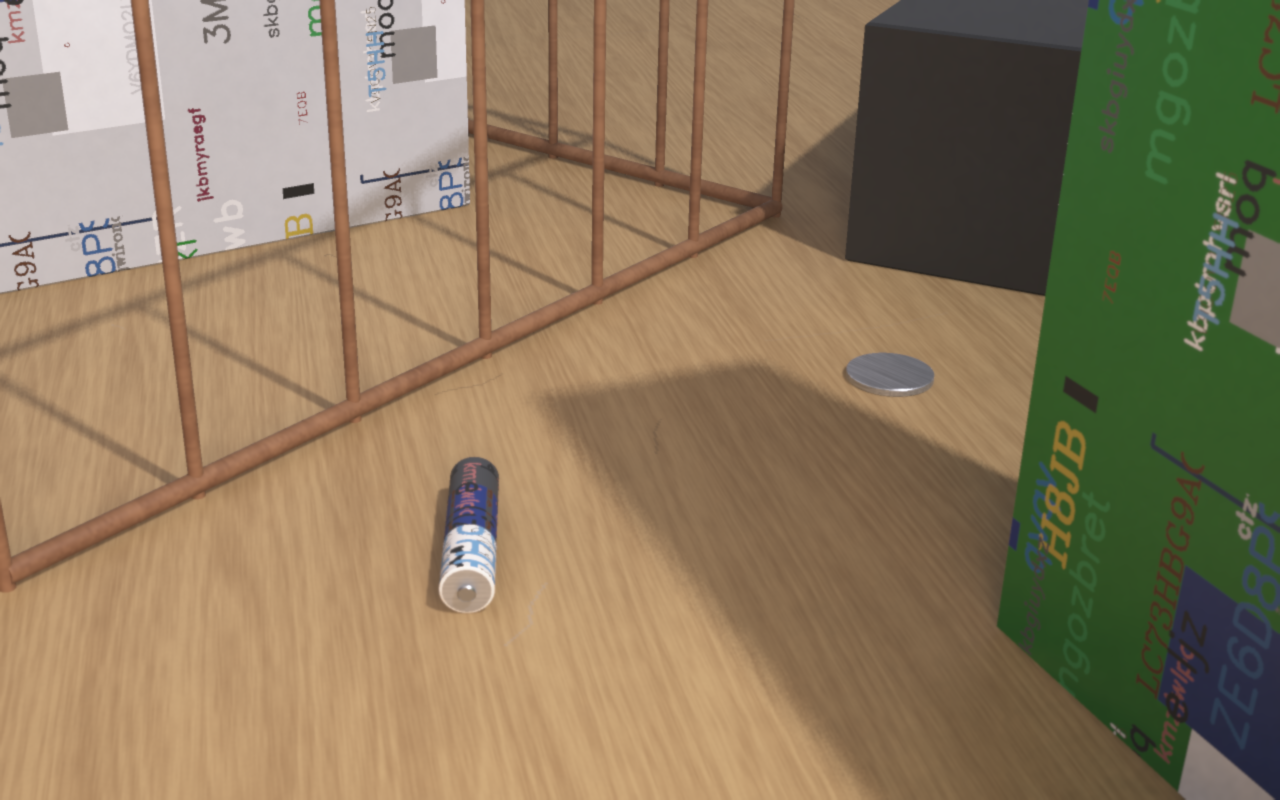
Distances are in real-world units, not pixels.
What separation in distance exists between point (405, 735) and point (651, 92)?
0.408 metres

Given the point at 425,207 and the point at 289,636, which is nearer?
the point at 289,636

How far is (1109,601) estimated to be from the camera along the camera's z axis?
26.8 cm

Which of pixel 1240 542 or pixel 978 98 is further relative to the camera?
pixel 978 98

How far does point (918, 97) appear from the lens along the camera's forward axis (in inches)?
17.43

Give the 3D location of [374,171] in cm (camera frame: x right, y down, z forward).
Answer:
(-8.1, -7.0, 48.4)

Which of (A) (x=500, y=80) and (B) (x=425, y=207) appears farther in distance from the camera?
(A) (x=500, y=80)

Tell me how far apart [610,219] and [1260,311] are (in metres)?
0.295

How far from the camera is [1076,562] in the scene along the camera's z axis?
0.275 metres

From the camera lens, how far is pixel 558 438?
36.8cm

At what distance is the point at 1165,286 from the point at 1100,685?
0.074 metres

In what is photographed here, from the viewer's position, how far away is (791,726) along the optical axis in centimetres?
27.4

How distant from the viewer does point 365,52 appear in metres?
0.468

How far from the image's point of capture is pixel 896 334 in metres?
0.425

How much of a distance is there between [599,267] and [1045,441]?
0.182 metres

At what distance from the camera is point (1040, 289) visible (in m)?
0.450

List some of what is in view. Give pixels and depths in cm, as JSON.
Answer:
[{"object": "battery", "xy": [470, 536], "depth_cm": 30.8}]

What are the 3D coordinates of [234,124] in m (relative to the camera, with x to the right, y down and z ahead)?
(-0.116, -0.079, 0.454)
